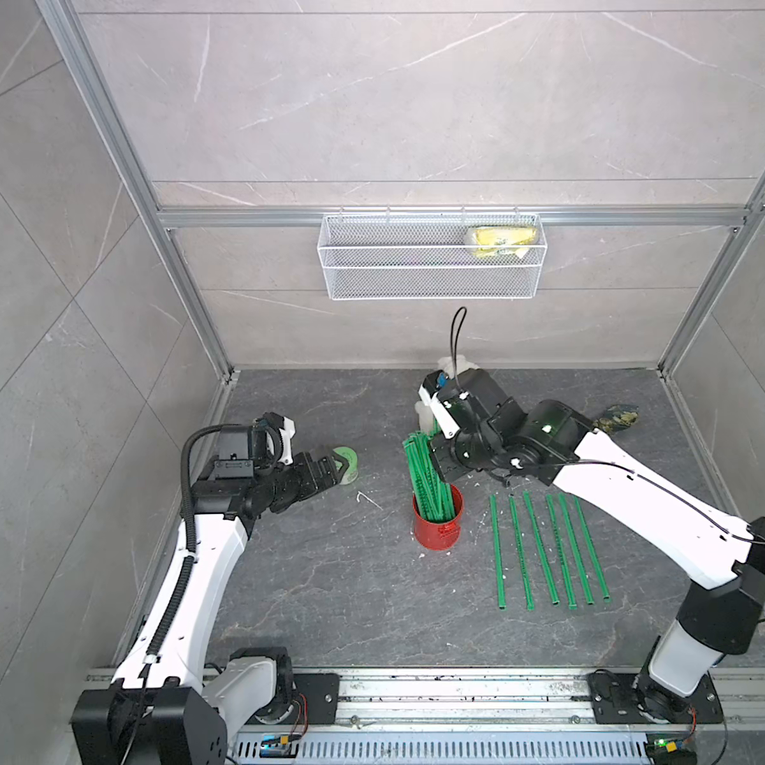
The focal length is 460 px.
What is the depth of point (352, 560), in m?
0.902
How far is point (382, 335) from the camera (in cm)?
120.1
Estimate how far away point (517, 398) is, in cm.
117.0
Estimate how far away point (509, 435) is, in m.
0.533
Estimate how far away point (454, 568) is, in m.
0.894
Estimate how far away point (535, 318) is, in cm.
115.7
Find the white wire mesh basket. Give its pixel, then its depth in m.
(495, 255), 0.908 m
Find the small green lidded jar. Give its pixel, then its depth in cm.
(347, 453), 100.3 cm
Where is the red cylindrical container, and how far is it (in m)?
(437, 536), 0.853 m
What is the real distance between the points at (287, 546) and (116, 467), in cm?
34.1
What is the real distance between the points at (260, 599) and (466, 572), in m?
0.386
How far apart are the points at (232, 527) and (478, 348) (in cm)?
84.9
